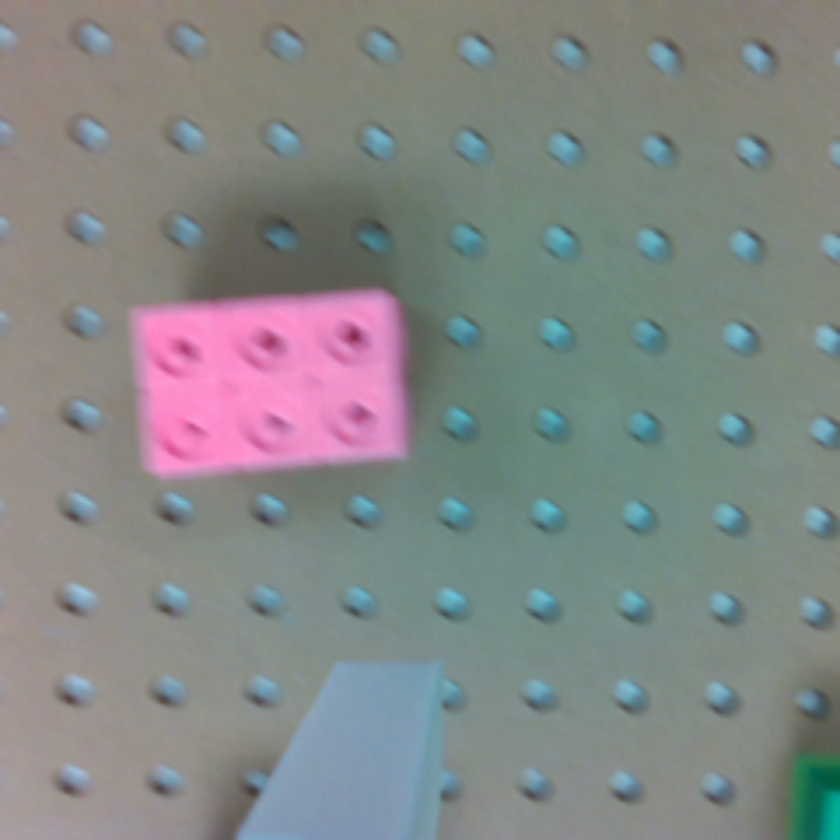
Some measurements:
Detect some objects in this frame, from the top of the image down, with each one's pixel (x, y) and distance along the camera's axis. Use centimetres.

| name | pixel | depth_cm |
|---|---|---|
| pink toy block | [358, 334] | 25.7 |
| pink toy block | [253, 337] | 25.3 |
| pink toy block | [173, 344] | 25.3 |
| pink toy block | [362, 421] | 25.6 |
| pink toy block | [274, 421] | 25.4 |
| pink toy block | [183, 425] | 25.4 |

